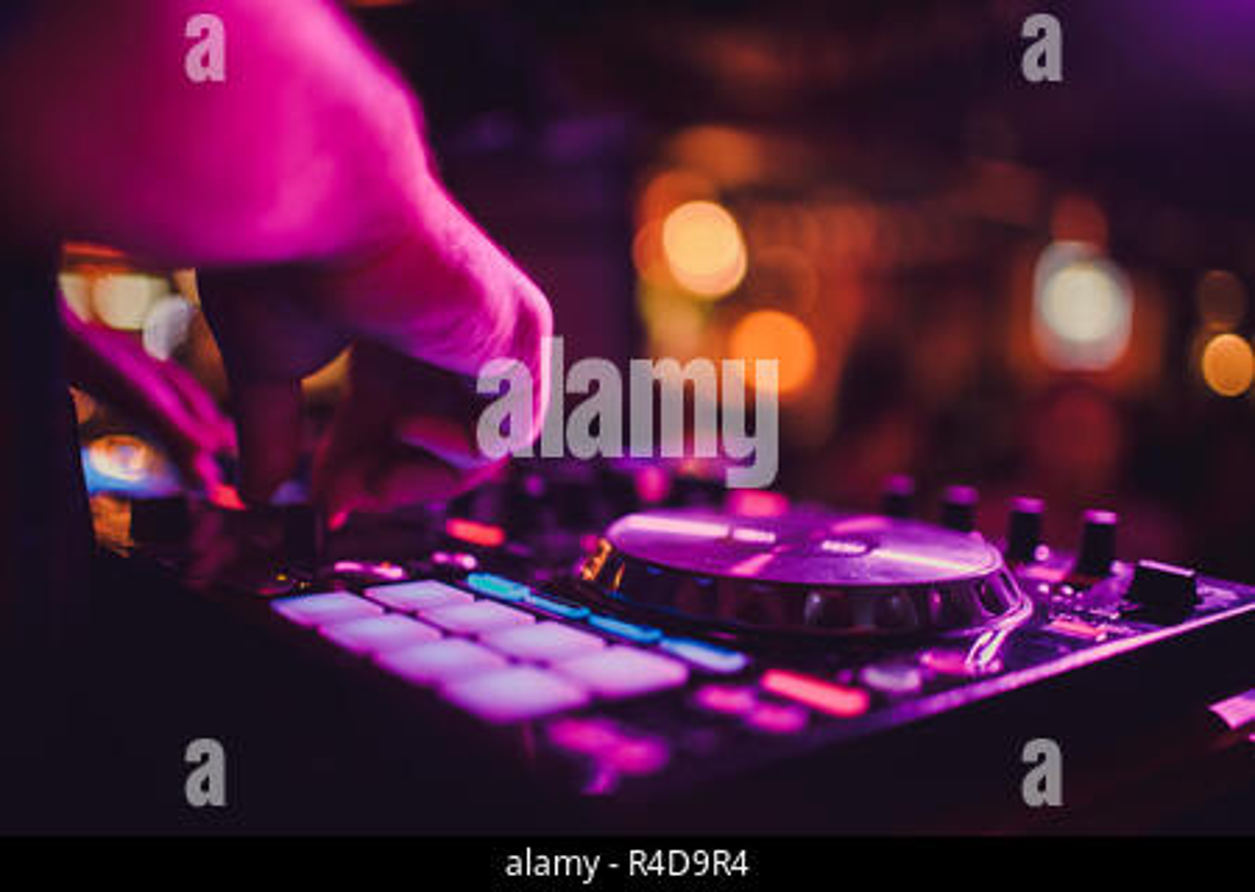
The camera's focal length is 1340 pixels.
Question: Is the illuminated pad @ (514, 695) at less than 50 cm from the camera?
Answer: Yes

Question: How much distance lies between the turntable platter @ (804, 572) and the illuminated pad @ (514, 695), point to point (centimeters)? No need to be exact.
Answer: About 12 cm

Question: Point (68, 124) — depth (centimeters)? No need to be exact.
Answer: About 29 cm

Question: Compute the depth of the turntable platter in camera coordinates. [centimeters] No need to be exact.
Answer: About 43 cm

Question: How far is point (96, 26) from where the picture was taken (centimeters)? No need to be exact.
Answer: About 29 cm

